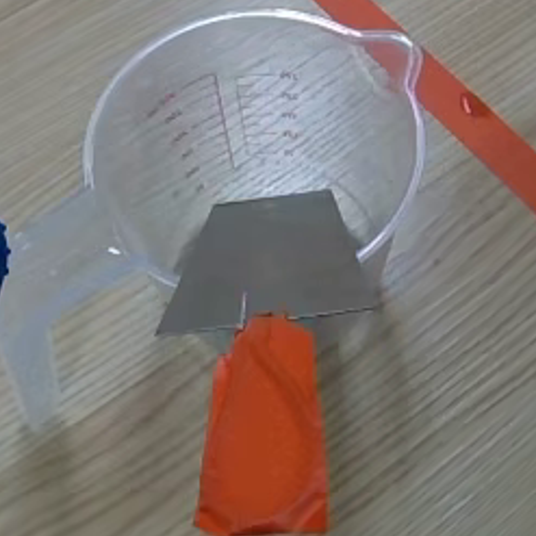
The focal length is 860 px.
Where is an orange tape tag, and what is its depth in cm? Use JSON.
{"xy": [265, 439], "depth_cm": 12.9}
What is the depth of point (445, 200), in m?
0.322
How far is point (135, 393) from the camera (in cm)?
28.9
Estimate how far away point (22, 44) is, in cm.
37.2
